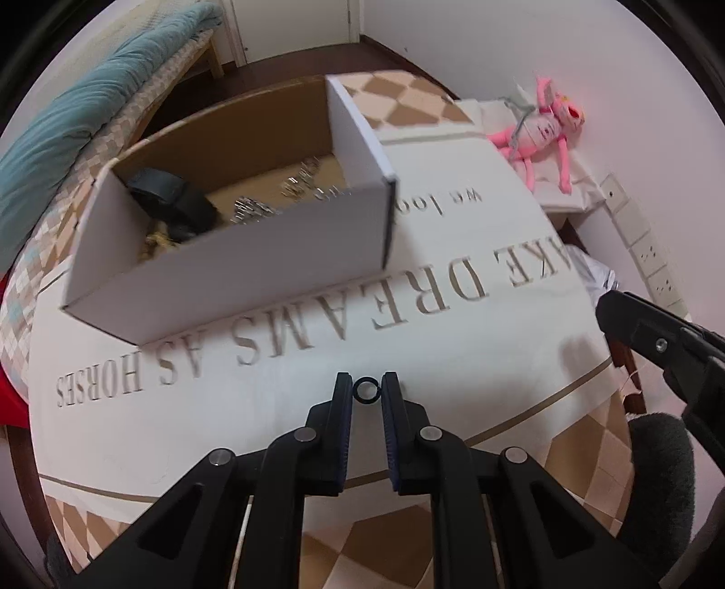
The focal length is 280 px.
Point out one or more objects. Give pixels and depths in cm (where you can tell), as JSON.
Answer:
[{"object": "open cardboard box", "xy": [254, 253], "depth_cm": 10.8}, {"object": "small black ring", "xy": [364, 390]}, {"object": "white printed cloth", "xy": [453, 344], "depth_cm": 14.6}]

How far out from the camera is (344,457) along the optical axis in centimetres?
7.6

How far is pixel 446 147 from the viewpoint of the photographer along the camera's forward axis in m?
0.207

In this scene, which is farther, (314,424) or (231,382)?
(231,382)

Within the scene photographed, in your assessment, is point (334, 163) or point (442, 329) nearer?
point (442, 329)

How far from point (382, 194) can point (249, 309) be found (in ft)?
0.329

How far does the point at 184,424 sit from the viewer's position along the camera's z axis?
0.128 meters

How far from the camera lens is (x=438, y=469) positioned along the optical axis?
0.218ft

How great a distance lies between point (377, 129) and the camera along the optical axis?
21.5cm

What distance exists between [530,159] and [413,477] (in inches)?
31.36

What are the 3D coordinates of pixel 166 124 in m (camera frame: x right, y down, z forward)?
(-1.148, -1.060, 1.026)

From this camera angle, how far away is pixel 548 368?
0.139m

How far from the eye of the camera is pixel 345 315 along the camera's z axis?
152 millimetres

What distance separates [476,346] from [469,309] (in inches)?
0.86

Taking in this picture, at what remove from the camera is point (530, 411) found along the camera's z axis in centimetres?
13.1

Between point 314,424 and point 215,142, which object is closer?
point 314,424

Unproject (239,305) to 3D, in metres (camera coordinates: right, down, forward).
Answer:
(-0.070, -0.002, 0.143)

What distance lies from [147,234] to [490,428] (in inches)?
10.87
